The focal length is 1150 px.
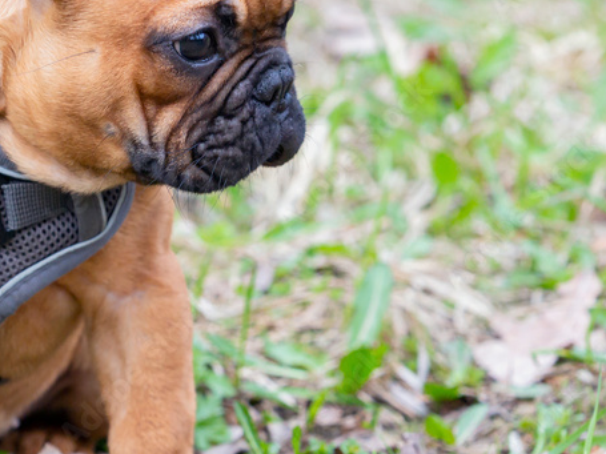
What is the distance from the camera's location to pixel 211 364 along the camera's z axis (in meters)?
4.57

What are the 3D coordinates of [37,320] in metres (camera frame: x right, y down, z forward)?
(-0.83, 0.29, 3.54)

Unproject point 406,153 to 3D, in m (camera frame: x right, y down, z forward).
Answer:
(0.52, -0.37, 5.78)

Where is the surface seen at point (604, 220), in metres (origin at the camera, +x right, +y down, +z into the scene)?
(1.41, -0.03, 5.54)

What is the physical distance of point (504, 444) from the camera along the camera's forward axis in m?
4.26

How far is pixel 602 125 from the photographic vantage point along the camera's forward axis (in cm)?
604

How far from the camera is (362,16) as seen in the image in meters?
6.78

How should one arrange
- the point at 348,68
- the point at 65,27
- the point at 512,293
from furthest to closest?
the point at 348,68
the point at 512,293
the point at 65,27

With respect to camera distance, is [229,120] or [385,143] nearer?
[229,120]

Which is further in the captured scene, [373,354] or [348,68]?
[348,68]

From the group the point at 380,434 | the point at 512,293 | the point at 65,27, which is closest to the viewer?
the point at 65,27

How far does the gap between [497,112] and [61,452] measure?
9.82 ft

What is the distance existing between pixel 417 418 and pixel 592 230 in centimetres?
153

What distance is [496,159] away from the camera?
5825 millimetres

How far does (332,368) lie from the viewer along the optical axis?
15.2ft

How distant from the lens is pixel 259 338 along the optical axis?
189 inches

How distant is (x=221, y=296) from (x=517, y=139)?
180cm

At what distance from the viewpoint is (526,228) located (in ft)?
17.9

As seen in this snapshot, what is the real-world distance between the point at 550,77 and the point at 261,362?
2749mm

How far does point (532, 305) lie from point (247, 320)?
1288 millimetres

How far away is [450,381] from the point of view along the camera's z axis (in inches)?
180

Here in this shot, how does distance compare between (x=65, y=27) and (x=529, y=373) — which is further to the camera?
(x=529, y=373)

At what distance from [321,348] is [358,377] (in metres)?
0.44
